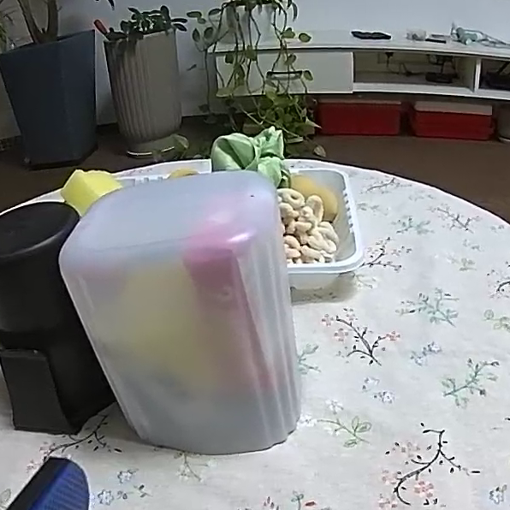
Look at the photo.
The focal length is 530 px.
Depth to the yellow sponge at pixel (x=84, y=186), please.
41.6 cm

What would a ruler say the frosted bin at pixel (x=174, y=271) is, lengthwise?
14.4 cm

Nearer to camera: the frosted bin at pixel (x=174, y=271), or the white tray?
the frosted bin

What gripper opening do I need for the frosted bin at pixel (x=174, y=271)?
9.8 cm

